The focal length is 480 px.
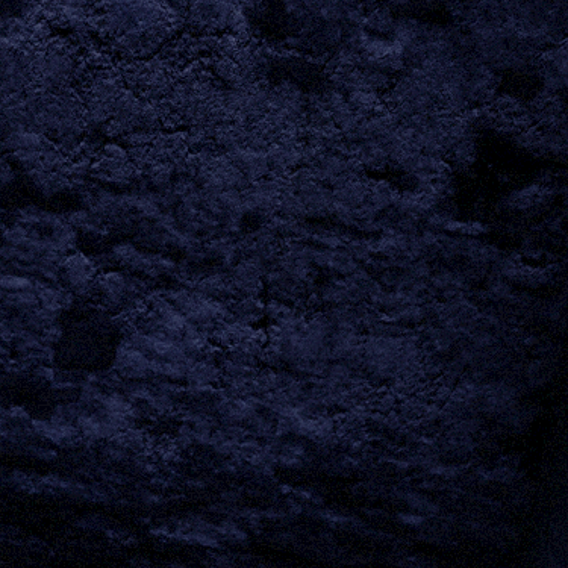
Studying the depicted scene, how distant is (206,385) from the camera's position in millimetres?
1725

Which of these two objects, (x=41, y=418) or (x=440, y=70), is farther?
(x=41, y=418)

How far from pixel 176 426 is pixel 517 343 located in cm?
124

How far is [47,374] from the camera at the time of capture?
1790 millimetres

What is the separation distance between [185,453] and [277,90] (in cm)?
129

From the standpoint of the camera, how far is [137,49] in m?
1.57

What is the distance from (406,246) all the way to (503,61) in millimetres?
601

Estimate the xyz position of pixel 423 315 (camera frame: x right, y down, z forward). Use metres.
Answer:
(0.47, 0.11, 1.59)

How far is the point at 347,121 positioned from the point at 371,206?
0.27 meters

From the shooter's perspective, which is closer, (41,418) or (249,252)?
(249,252)

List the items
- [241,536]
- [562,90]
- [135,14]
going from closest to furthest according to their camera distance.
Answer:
[562,90], [135,14], [241,536]

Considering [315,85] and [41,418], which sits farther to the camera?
[41,418]

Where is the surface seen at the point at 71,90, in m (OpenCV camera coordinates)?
(-0.64, -0.59, 1.62)

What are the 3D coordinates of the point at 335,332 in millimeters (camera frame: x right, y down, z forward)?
(182, 170, 1637)

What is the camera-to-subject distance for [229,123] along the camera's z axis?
5.16 feet

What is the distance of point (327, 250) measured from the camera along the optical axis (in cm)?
160

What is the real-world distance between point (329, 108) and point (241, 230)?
467mm

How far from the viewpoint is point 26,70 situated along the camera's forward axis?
64.0 inches

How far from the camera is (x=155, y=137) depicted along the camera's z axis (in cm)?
161

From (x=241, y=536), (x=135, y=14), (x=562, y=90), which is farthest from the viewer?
(x=241, y=536)

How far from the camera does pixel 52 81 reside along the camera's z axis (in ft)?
5.32

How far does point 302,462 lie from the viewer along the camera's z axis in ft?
5.67

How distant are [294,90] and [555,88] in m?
0.78
